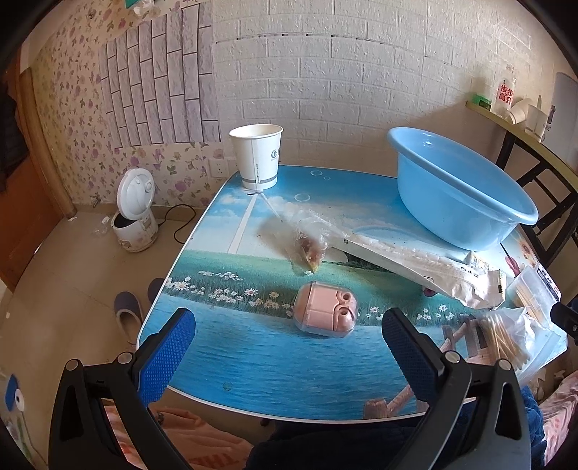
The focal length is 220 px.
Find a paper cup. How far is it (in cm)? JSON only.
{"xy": [255, 142], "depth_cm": 25.1}
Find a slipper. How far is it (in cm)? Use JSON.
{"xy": [127, 307], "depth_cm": 65.0}
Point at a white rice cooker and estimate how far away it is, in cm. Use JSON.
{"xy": [135, 227], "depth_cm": 83.1}
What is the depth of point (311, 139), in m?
0.706
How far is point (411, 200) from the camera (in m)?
0.250
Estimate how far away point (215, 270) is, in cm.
20.5
